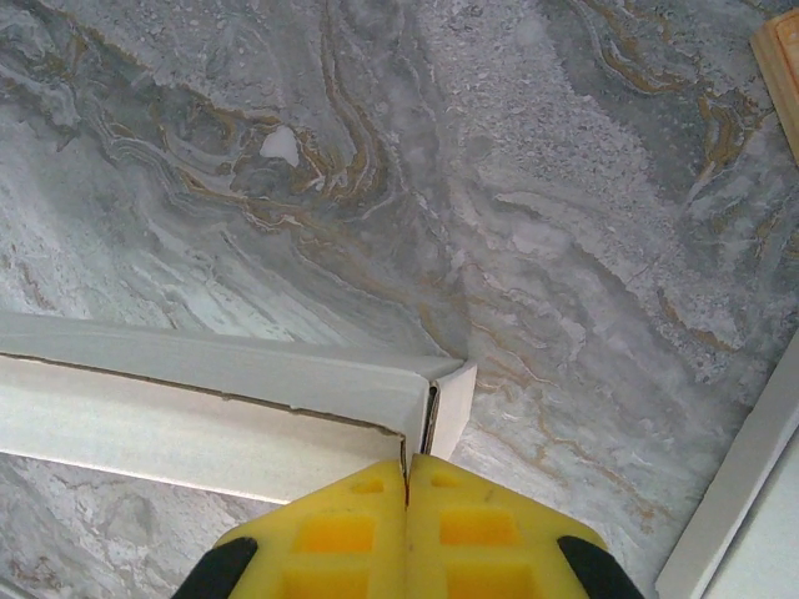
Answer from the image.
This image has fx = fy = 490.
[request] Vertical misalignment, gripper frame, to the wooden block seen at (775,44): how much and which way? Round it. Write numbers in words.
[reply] up eight centimetres
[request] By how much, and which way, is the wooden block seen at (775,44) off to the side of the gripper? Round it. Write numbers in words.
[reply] right fourteen centimetres
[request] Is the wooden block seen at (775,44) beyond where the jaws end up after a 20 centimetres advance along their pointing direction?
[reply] no
